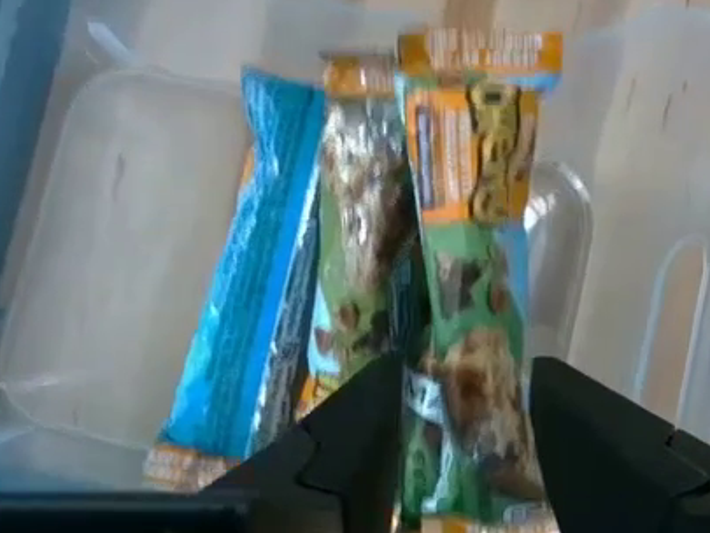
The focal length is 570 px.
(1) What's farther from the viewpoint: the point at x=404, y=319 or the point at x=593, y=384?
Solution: It would be the point at x=404, y=319.
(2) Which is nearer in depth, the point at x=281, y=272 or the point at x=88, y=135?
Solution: I'd say the point at x=281, y=272.
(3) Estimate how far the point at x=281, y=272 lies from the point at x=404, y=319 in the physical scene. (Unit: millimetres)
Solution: approx 39 mm
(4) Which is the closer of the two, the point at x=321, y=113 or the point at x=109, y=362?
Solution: The point at x=321, y=113 sits closer.
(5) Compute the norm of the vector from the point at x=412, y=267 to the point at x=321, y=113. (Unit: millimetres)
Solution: 53 mm
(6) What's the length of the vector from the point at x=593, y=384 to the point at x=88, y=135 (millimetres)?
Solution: Just about 182 mm.
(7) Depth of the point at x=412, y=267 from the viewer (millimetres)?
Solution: I'd estimate 147 mm.
